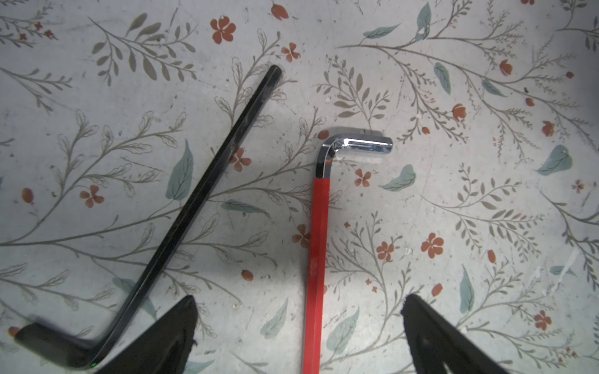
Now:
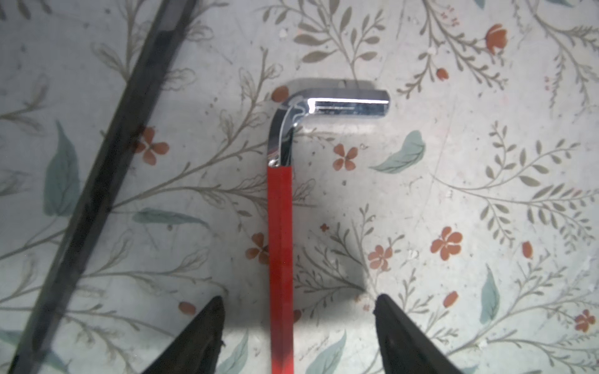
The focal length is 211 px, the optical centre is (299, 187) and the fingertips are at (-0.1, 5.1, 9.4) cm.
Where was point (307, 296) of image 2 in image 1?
[332, 275]
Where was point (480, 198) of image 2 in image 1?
[455, 214]
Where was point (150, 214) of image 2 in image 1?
[233, 204]
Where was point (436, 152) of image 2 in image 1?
[423, 179]
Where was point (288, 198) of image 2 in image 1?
[326, 201]
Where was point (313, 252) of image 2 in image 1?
[338, 242]
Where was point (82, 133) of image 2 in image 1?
[199, 148]
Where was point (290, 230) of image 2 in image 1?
[326, 224]
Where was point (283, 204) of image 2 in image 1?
[323, 205]
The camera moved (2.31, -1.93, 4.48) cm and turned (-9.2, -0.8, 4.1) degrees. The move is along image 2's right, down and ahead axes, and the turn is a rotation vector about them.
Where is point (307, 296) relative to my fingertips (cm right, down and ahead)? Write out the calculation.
Match in image 1: (332, 275)
Lens distortion: small
With the camera's turn undone = (332, 275) rotated by (9.2, 0.8, -4.1) degrees = (338, 235)
Parallax in y = 235 - 296 = -61 px
Pixels from centre = 235 - 187 = 48 px
Depth = (focal length * move down - pixels from centre * move ahead) / parallax = (211 * (-1.93) - 48 * 4.48) / (-61) = (-407.23 - 215.04) / (-61) = -622.27 / (-61) = 10.2 cm
Right of the camera ≈ 0.4 cm
Down from the camera ≈ 5.0 cm
From the fingertips = (right, down, depth) - fingertips = (0.4, 5.0, 10.2) - (-0.1, 5.1, 9.4) = (0.5, -0.1, 0.8) cm
Between the fingers? maybe
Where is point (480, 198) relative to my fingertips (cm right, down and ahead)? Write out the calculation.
Match in image 1: (455, 214)
Lens distortion: small
With the camera's turn undone = (455, 214) rotated by (9.2, 0.8, -4.1) degrees = (459, 169)
Parallax in y = 169 - 198 = -29 px
Pixels from centre = 169 - 187 = -18 px
Depth = (focal length * move down - pixels from centre * move ahead) / parallax = (211 * (-1.93) - (-18) * 4.48) / (-29) = (-407.23 - (-80.64)) / (-29) = -326.59 / (-29) = 11.3 cm
Right of the camera = (x - centre x) * depth / focal length = (480 - 299) * 11.3 / 211 = 9.7 cm
Down from the camera = (y - centre y) * depth / focal length = (198 - 187) * 11.3 / 211 = 0.6 cm
From the fingertips = (right, down, depth) - fingertips = (9.7, 0.6, 11.3) - (-0.1, 5.1, 9.4) = (9.8, -4.5, 1.9) cm
Between the fingers? no
